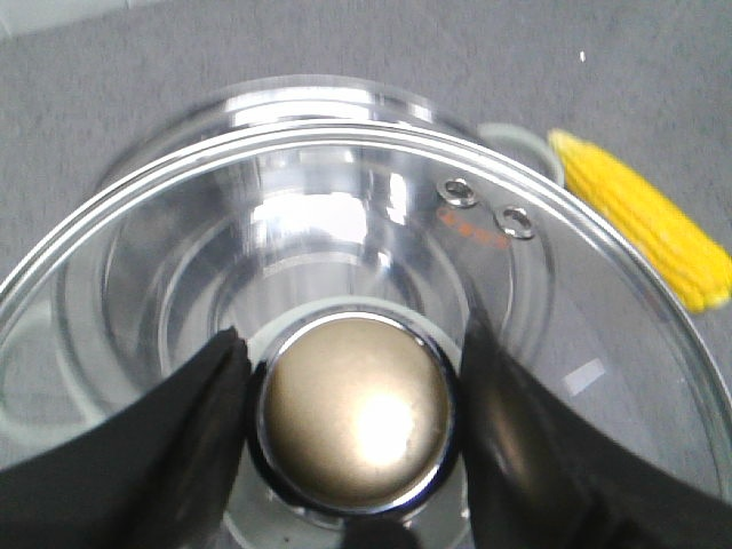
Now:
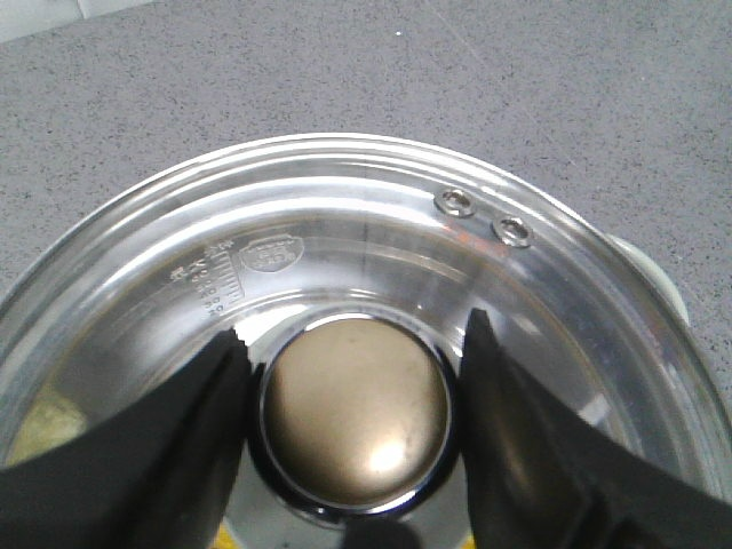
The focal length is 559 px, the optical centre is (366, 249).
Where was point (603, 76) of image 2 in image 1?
[550, 53]
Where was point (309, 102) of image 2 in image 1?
[310, 70]
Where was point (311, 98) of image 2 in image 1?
[312, 68]
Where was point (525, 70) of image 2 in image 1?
[486, 48]
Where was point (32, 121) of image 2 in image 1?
[90, 82]
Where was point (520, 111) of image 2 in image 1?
[481, 78]
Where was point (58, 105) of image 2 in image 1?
[110, 71]
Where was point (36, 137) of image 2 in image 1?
[93, 93]
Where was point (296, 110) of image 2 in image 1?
[300, 76]
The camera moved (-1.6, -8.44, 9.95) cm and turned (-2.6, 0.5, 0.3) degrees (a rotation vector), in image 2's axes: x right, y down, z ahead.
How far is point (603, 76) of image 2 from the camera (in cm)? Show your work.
In image 1: (550, 53)
Lens distortion: small
Without the rotation = (550, 53) rotated by (2.6, -0.5, -0.3) degrees = (547, 24)
Shift in x = 547 − 603 = -56 px
Pixels from centre = 547 − 366 = 181 px
Depth = (focal length × move right − pixels from centre × move ahead) / shift = (559 × (-1.6) − 181 × 9.95) / (-56) = (-894.4 − 1800.95) / (-56) = -2695.35 / (-56) = 48.1 cm
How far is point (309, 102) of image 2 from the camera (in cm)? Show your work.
In image 1: (310, 70)
Lens distortion: small
Without the rotation = (310, 70) rotated by (2.6, -0.5, -0.3) degrees = (303, 42)
Shift in y = 42 − 102 = -60 px
Pixels from centre = 42 − 249 = -207 px
Depth = (focal length × move down − pixels from centre × move ahead) / shift = (559 × (-8.44) − (-207) × 9.95) / (-60) = (-4717.96 − (-2059.65)) / (-60) = -2658.31 / (-60) = 44.3 cm
